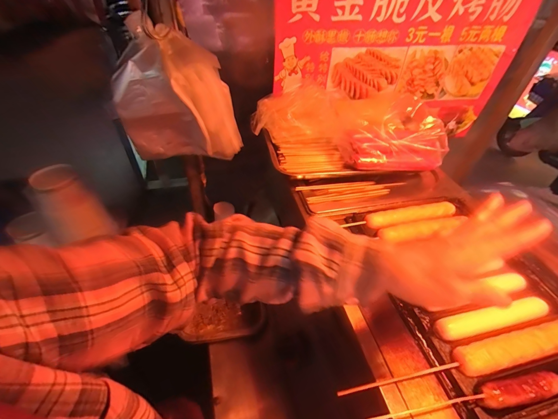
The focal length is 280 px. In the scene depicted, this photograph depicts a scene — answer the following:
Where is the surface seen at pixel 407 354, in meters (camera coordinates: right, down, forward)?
(0.151, 0.171, 0.329)

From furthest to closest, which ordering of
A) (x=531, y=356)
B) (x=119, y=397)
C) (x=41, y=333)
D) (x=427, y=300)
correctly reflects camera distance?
(x=531, y=356) → (x=427, y=300) → (x=119, y=397) → (x=41, y=333)

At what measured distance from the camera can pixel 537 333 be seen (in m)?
0.334

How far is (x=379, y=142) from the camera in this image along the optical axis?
53.3 centimetres

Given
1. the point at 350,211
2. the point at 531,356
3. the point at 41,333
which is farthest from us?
the point at 350,211

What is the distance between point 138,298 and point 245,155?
1.748 feet

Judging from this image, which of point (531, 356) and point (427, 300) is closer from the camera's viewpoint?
point (427, 300)

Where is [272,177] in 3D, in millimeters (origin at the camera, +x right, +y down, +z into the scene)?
(-17, -91, 787)

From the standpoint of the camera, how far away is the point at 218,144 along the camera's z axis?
0.512 metres

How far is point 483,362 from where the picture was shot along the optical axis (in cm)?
31.2

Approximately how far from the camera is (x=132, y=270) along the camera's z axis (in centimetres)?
22.5

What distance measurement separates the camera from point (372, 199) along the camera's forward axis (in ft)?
1.729

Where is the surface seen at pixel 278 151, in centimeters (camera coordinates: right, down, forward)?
(-0.2, -11.5, 56.0)

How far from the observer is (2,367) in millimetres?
146

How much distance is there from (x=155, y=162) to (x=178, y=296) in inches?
60.80

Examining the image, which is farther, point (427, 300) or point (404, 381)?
point (404, 381)

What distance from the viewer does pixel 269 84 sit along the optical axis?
65.4 cm

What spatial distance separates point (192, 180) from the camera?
69.5 centimetres

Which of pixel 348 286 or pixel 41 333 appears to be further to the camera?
pixel 348 286

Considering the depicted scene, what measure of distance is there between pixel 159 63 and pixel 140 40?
0.124 ft

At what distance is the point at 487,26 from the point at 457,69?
9.4 cm

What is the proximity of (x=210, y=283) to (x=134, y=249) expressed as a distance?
87 mm

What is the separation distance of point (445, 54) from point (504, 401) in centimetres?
69.7
